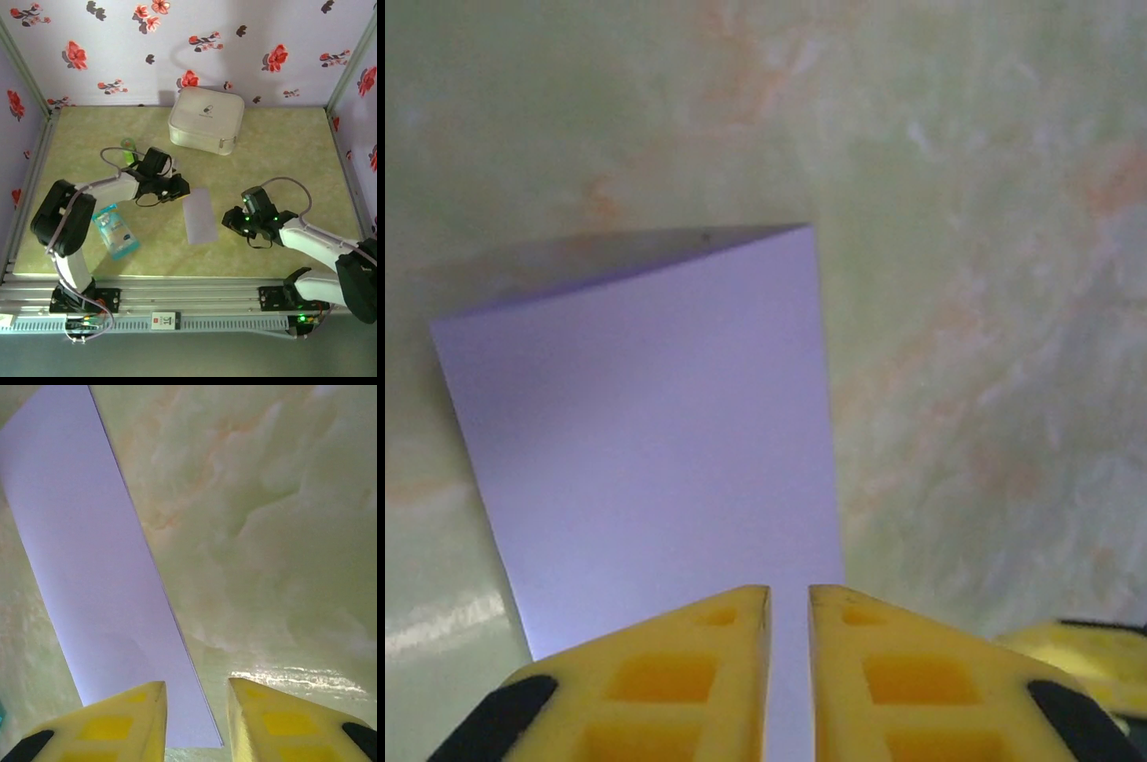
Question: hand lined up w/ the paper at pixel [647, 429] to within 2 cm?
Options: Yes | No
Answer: No

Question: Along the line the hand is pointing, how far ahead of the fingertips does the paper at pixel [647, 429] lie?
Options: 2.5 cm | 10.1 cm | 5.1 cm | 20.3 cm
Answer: 5.1 cm

